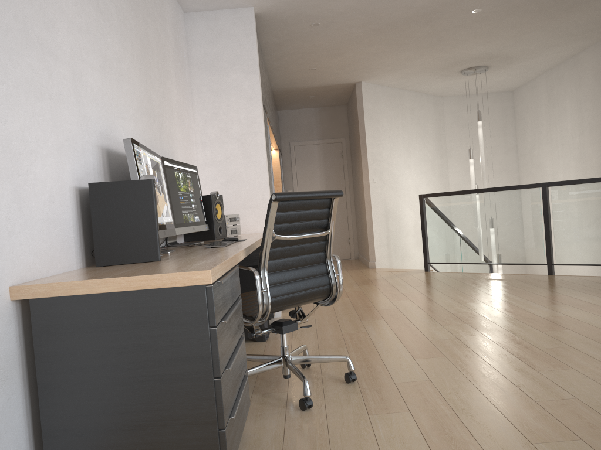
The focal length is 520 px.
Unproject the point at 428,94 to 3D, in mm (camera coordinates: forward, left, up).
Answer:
(8704, -2135, 2194)

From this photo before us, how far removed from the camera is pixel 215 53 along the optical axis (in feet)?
14.8

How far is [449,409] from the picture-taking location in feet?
7.33

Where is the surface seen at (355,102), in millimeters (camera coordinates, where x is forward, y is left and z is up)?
(7762, -818, 1825)

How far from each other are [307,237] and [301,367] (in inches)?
37.3

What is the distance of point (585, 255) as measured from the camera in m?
5.39

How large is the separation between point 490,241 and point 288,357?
4.17 meters

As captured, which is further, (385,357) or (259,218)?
(259,218)

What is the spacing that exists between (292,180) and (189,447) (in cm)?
770

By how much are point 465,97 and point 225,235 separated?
6.61 metres

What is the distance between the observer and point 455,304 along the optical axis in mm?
4464

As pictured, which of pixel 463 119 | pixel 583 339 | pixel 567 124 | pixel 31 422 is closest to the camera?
pixel 31 422

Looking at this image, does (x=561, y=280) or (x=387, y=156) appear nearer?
(x=561, y=280)

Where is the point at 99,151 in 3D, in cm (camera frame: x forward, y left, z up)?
(231, 89, 33)

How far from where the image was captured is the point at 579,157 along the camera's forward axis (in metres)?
7.08

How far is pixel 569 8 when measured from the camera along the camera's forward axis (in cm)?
517

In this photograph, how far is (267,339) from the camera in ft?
12.3

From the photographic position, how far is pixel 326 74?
690cm

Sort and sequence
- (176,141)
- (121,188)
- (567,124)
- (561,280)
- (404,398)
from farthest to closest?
1. (567,124)
2. (561,280)
3. (176,141)
4. (404,398)
5. (121,188)

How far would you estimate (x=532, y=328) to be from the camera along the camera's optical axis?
346cm

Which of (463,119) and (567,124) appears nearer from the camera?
(567,124)

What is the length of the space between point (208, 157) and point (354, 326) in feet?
6.26

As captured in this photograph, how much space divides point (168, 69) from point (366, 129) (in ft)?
13.9
